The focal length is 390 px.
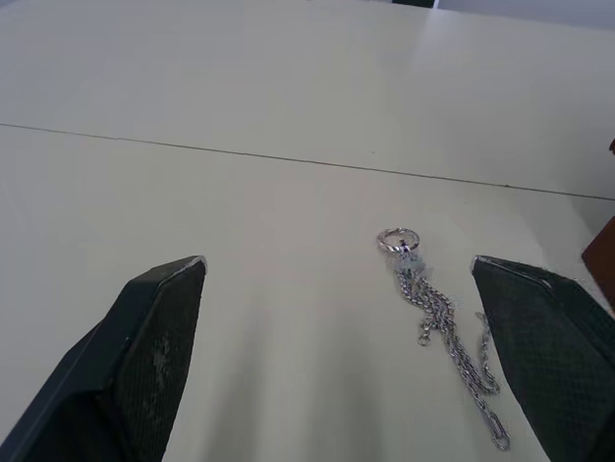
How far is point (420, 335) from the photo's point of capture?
6.36 inches

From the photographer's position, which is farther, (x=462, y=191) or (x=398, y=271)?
(x=462, y=191)

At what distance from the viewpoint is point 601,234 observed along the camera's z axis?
0.609ft

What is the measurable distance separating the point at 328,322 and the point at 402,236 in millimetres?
68

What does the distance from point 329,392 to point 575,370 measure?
0.304 feet

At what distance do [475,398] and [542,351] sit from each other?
8.4 cm

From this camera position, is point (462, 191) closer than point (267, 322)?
No

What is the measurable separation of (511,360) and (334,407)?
2.87 inches

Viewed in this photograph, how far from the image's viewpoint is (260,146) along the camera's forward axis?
0.258 m

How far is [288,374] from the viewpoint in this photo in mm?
144

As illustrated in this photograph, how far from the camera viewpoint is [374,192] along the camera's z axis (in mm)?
231

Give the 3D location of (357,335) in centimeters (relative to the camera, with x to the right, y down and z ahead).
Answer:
(2.0, 4.3, 15.9)

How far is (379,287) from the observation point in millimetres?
179

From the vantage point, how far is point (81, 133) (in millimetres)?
257

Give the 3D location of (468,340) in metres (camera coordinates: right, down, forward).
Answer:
(0.067, 0.046, 0.161)

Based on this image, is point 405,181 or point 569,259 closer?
point 569,259

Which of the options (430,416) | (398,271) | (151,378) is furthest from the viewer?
(398,271)

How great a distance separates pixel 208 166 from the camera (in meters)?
0.238

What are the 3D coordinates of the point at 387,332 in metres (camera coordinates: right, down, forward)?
(0.033, 0.042, 0.162)

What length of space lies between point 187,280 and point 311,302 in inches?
3.51

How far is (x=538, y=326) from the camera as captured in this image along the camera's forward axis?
0.073 meters

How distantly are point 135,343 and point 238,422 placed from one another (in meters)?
0.083

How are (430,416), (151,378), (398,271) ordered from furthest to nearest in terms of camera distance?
1. (398,271)
2. (430,416)
3. (151,378)
